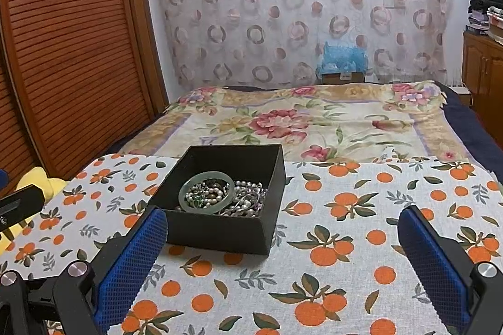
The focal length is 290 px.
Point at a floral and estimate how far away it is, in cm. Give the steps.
Pixel: (277, 124)
Edges: (249, 125), (307, 125)
Size in pixels = 307 - 249 = 58 px
Real size: about 24.8 cm
Distance from the camera = focal length * real size / size in pixels = 290 * 24.8 / 58 = 124.0 cm
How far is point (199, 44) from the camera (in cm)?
219.7
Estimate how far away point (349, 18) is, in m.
1.96
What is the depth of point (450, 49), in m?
1.88
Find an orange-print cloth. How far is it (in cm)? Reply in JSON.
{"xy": [328, 326], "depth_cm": 19.2}
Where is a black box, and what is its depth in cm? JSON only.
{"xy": [246, 163], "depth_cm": 36.4}
